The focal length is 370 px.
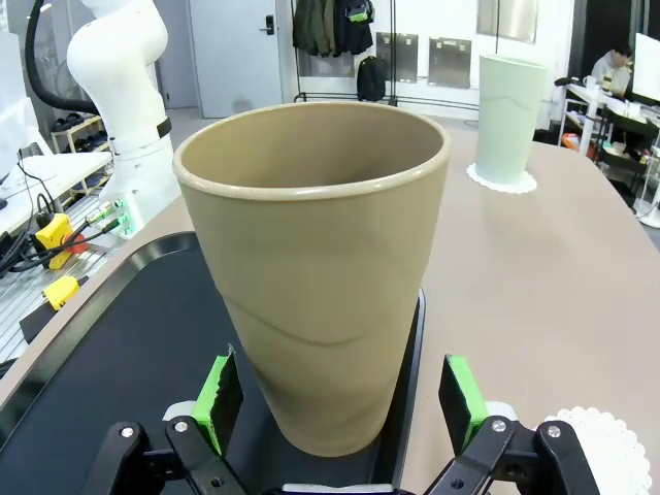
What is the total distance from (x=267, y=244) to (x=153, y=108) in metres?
0.568

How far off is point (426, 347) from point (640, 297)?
22.5 centimetres

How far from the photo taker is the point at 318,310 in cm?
10.0

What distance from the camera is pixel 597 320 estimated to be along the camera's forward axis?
246 mm

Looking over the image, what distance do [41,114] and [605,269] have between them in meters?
3.403

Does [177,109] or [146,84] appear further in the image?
[177,109]

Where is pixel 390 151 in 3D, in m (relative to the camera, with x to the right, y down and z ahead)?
(0.023, -0.043, 0.141)

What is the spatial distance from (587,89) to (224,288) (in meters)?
3.145

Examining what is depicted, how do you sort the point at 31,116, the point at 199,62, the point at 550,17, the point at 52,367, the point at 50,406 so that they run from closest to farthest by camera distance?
the point at 50,406 < the point at 52,367 < the point at 31,116 < the point at 550,17 < the point at 199,62

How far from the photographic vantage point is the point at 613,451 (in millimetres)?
159

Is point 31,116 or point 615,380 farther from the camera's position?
point 31,116

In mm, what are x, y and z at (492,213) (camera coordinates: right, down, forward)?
(173, -50, 377)

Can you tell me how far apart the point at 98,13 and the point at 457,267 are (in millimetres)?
644

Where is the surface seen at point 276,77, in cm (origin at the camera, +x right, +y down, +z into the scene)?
(-56.1, -185.6, 346.4)

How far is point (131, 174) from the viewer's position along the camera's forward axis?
1.811 feet

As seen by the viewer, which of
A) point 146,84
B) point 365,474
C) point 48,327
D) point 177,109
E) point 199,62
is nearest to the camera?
point 365,474

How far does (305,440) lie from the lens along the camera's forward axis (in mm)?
172

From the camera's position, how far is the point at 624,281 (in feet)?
0.917

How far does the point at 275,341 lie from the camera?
114 millimetres

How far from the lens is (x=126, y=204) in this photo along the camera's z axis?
57.0cm

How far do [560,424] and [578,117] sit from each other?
3.050 metres

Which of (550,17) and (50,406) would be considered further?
(550,17)

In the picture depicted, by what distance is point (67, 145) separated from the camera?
90.24 inches
